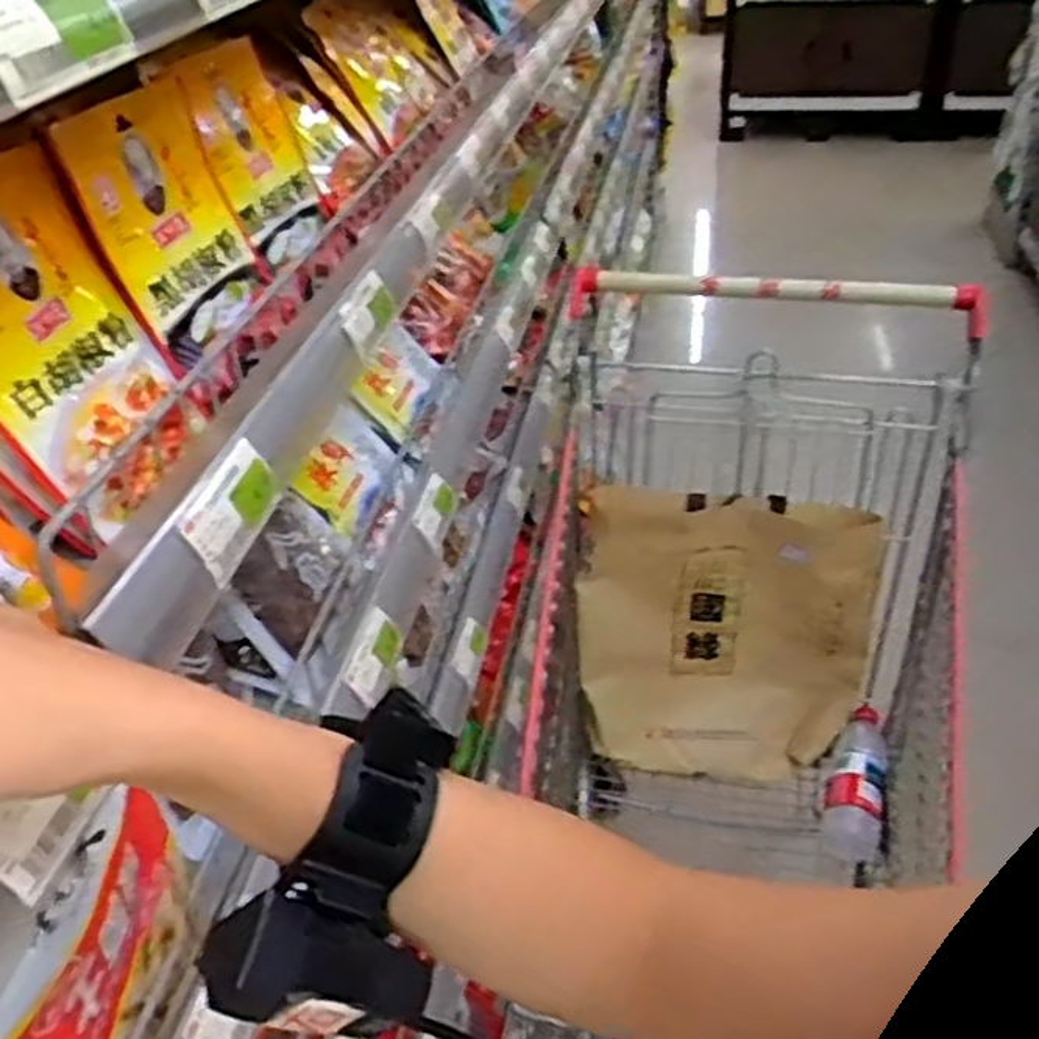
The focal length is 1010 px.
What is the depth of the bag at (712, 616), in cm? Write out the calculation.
Edge pixels: (577, 633), (873, 633)
True span ≈ 37.9 cm
Apparent span = 873 - 577 = 296 px
Distance from the camera = focal length · true span / apparent span = 1010 · 37.9 / 296 = 129.3 cm
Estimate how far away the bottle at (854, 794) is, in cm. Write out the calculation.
Edge pixels: (864, 704), (853, 865)
True span ≈ 19.9 cm
Apparent span = √((864 - 853)² + (865 - 704)²) = 161 px
Distance from the camera = focal length · true span / apparent span = 1010 · 19.9 / 161 = 124.8 cm
